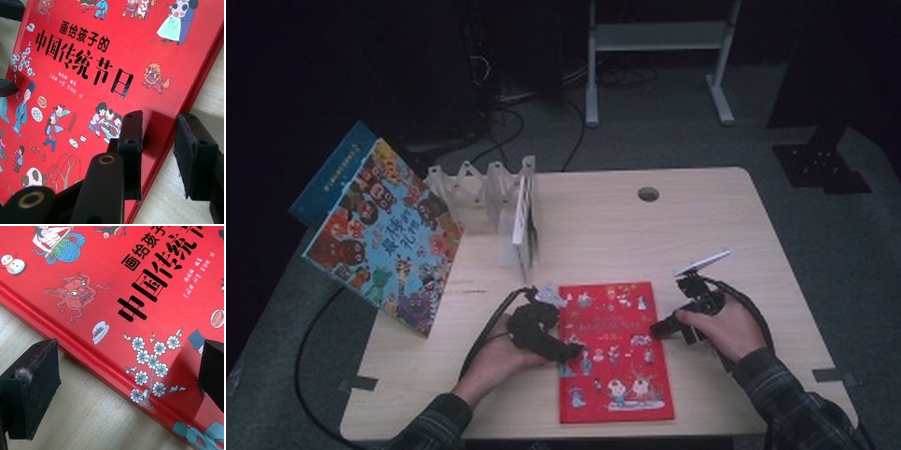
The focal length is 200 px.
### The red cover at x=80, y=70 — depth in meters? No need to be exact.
roughly 0.13m

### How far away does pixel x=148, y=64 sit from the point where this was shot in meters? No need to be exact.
roughly 0.10m

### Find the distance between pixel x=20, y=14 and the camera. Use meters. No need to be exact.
roughly 0.20m

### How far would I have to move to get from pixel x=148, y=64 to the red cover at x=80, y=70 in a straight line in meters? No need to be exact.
roughly 0.05m

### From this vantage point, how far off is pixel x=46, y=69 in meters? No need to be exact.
roughly 0.16m

